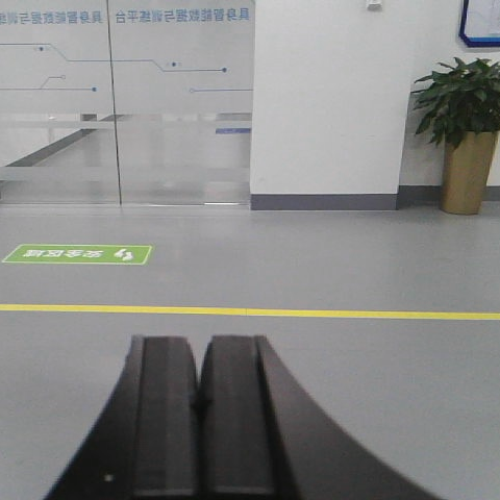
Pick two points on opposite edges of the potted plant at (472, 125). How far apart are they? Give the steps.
Actual span ≈ 93.4 cm
Endpoints: (472, 63), (472, 213)
Span in the image = 213 - 63 = 150 px
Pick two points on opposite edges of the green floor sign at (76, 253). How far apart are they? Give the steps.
Actual span ≈ 76.3 cm
Endpoints: (11, 253), (149, 254)
Span in the image = √((149 - 11)² + (254 - 253)²) = 138 px
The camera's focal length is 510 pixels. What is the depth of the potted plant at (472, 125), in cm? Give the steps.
Depth = focal length · actual span / span in the image = 510 · 93.4 / 150 = 317.6 cm
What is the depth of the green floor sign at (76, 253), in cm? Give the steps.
Depth = focal length · actual span / span in the image = 510 · 76.3 / 138 = 282.0 cm
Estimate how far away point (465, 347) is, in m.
1.843
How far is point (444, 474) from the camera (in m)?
1.298
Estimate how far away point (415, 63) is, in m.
3.402
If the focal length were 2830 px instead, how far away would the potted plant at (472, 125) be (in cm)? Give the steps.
Depth = focal length · actual span / span in the image = 2830 · 93.4 / 150 = 1762.1 cm
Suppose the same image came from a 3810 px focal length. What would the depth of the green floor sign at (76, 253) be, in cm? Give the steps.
Depth = focal length · actual span / span in the image = 3810 · 76.3 / 138 = 2106.5 cm
